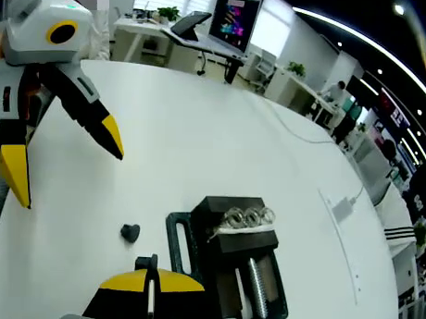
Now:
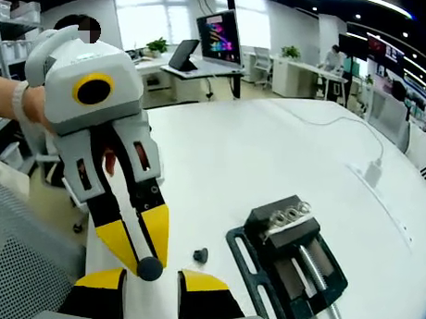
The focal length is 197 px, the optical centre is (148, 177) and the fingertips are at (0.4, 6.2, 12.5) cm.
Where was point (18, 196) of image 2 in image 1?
out of view
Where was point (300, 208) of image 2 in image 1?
[262, 214]
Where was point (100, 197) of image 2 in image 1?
[13, 121]
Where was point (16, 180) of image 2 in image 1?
out of view
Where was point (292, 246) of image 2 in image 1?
[240, 255]
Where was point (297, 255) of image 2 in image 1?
[243, 268]
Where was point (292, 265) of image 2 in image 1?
[234, 277]
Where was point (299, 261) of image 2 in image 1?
[243, 275]
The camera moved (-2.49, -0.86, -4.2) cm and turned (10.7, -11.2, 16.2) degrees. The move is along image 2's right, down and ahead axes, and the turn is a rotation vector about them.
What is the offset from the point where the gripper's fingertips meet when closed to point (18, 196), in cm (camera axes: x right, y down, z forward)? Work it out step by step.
Same point in image 1: out of view, so can't triangulate
Depth ≈ 20.6 cm
Right of the camera ≈ -16.1 cm
Down from the camera ≈ 2.4 cm
Offset = (right, down, depth) − fingertips = (-16.1, 2.4, 20.6) − (0.4, 6.2, 12.5) = (-16.5, -3.8, 8.1) cm
Between the fingers? no
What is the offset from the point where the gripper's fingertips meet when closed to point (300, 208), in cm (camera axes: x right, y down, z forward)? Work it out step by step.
Same point in image 1: (262, 214)
Lens distortion: too large to triangulate
Depth ≈ 18.2 cm
Right of the camera ≈ 18.3 cm
Down from the camera ≈ 3.8 cm
Offset = (right, down, depth) − fingertips = (18.3, 3.8, 18.2) − (0.4, 6.2, 12.5) = (17.9, -2.4, 5.7) cm
Between the fingers? no
